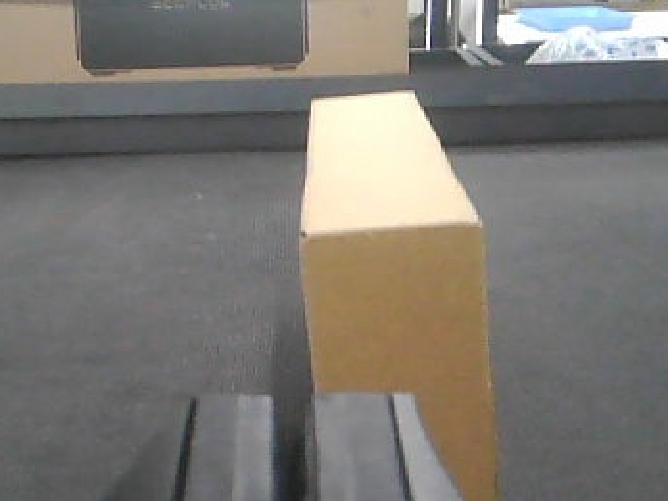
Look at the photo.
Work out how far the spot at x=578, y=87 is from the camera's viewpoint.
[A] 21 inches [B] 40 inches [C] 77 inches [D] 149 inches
B
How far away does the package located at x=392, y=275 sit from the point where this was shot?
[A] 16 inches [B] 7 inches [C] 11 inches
C
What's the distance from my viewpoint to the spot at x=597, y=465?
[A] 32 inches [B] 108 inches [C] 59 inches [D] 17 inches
D
